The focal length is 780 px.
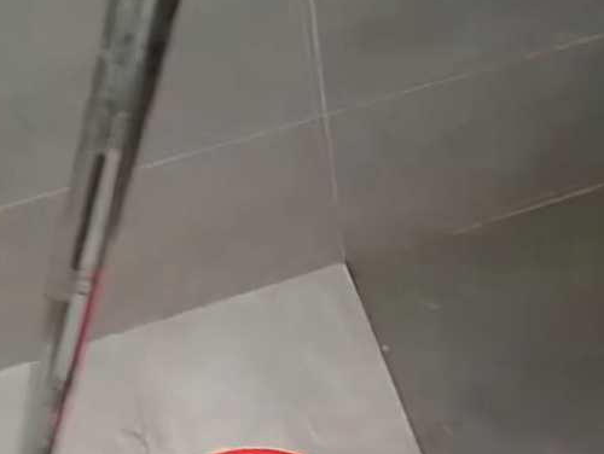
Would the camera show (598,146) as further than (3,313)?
Yes

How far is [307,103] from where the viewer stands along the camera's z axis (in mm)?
1115

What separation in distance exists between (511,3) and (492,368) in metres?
0.596

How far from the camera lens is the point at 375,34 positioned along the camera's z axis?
104.2 centimetres

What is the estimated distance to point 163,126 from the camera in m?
1.079

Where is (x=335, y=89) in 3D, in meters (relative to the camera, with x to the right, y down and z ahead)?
(0.048, -0.196, 1.112)

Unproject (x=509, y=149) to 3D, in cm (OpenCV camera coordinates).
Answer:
(35.8, -13.4, 132.9)

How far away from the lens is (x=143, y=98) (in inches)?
10.18

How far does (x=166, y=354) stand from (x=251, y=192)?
0.313 meters

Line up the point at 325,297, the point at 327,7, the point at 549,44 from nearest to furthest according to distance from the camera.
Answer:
the point at 327,7, the point at 549,44, the point at 325,297

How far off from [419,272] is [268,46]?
545 millimetres

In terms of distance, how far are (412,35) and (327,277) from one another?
50.6 cm

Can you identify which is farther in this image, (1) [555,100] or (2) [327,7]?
(1) [555,100]

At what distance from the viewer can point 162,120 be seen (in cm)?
107.4

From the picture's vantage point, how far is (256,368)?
1.318m

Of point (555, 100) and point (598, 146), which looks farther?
point (598, 146)

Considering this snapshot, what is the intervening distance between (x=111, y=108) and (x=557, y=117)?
1.163 meters

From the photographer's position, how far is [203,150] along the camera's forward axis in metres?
1.129

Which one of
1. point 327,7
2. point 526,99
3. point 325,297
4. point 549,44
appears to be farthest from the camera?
point 325,297

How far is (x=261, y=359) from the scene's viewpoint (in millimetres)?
1330

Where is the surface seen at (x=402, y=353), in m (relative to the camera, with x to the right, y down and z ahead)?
(0.170, 0.213, 1.318)

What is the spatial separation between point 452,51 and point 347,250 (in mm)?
444

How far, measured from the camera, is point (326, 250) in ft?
4.524
